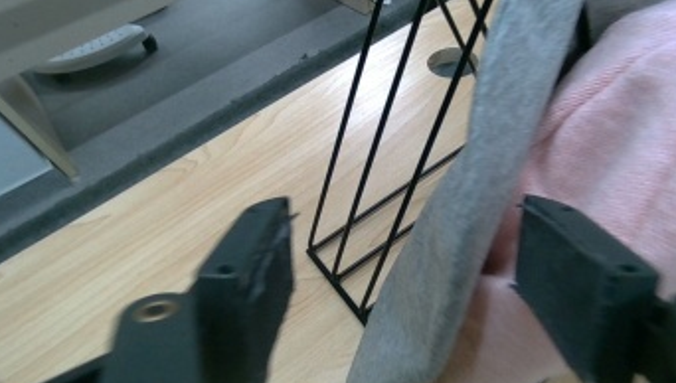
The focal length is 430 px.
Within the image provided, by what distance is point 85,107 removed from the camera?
4.945 ft

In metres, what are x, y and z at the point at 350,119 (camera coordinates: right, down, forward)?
(0.012, -0.064, 0.387)

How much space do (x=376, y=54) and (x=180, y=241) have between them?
0.265 m

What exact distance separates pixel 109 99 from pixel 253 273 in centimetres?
166.0

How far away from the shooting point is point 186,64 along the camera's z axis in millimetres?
1579

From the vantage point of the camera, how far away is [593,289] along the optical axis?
0.067 meters

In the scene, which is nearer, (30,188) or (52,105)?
(30,188)

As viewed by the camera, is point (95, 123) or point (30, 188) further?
point (95, 123)

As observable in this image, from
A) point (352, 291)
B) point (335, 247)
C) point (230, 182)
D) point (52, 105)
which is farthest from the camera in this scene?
point (52, 105)

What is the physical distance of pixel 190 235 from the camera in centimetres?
33.4

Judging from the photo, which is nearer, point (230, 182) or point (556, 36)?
point (556, 36)

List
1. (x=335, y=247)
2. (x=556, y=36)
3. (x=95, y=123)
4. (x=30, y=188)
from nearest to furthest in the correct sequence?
1. (x=556, y=36)
2. (x=335, y=247)
3. (x=30, y=188)
4. (x=95, y=123)

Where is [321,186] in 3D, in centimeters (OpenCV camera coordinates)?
(-1.3, -0.4, 34.4)

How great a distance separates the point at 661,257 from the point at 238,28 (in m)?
1.764

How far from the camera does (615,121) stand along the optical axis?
0.112 meters

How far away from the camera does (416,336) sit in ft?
0.493

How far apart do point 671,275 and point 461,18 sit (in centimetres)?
42.5

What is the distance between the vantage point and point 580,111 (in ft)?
0.403

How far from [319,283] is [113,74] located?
1.619 metres

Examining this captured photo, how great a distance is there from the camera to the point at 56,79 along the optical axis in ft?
5.401

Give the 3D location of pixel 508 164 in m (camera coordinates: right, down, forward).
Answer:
(0.046, -0.007, 0.112)

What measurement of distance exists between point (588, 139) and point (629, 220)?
31 millimetres

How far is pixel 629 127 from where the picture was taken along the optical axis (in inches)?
4.23
